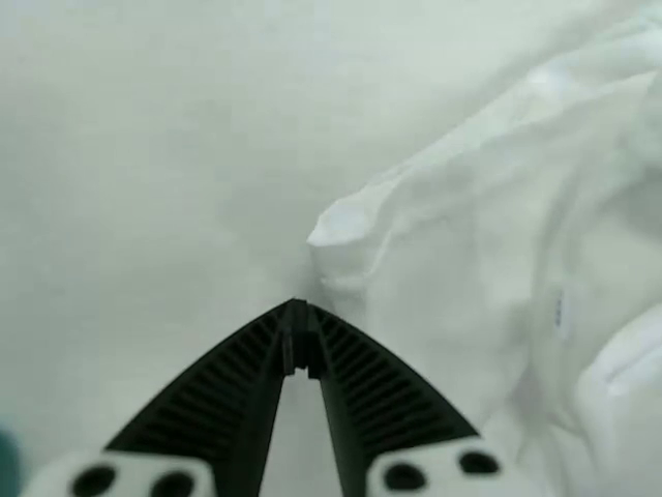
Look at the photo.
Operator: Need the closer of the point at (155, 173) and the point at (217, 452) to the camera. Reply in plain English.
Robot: The point at (155, 173) and the point at (217, 452) differ in depth, and the closer of them is the point at (217, 452).
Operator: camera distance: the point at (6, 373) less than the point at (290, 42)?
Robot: No
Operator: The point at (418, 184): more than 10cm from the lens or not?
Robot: Yes
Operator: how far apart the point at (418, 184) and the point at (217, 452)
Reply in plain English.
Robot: The direct distance between the point at (418, 184) and the point at (217, 452) works out to 11.2cm.
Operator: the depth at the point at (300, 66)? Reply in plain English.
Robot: The depth of the point at (300, 66) is 16.5cm.
